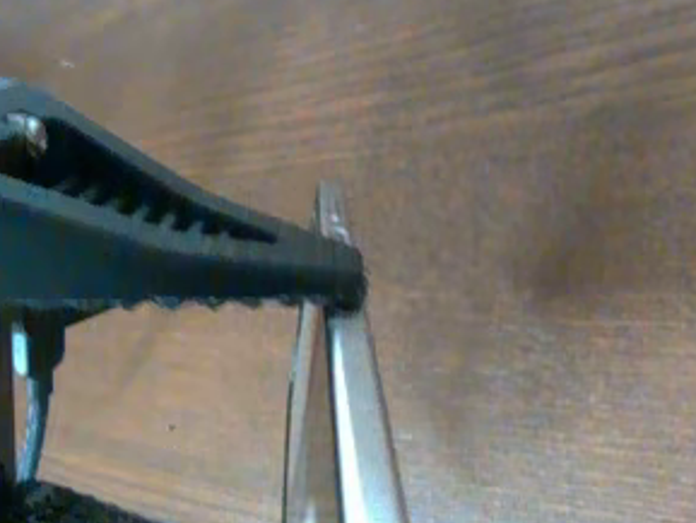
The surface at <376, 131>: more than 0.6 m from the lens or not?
No.
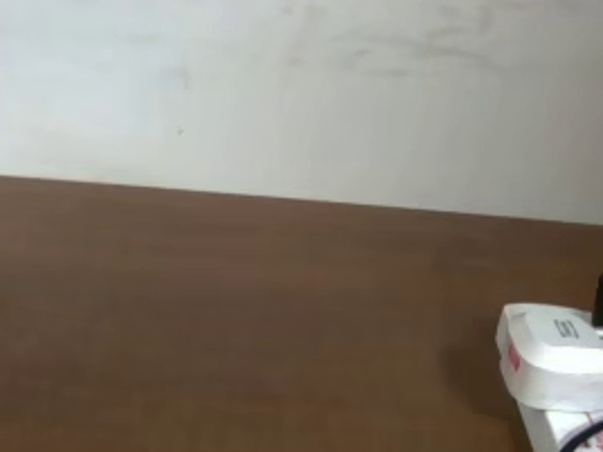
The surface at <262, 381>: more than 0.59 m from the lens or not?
No.
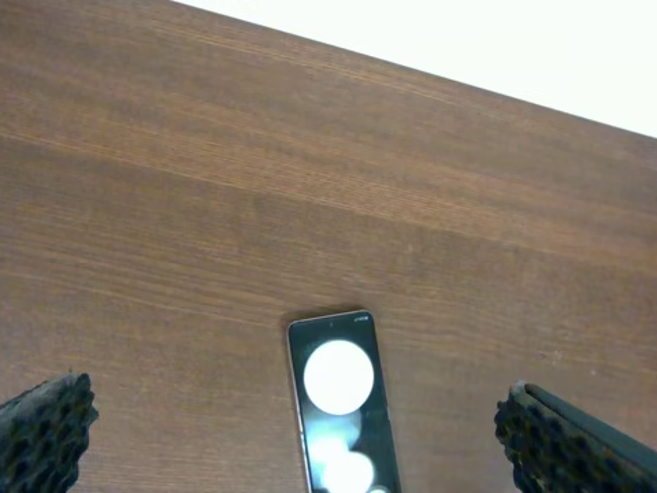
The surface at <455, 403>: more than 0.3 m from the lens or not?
Yes.
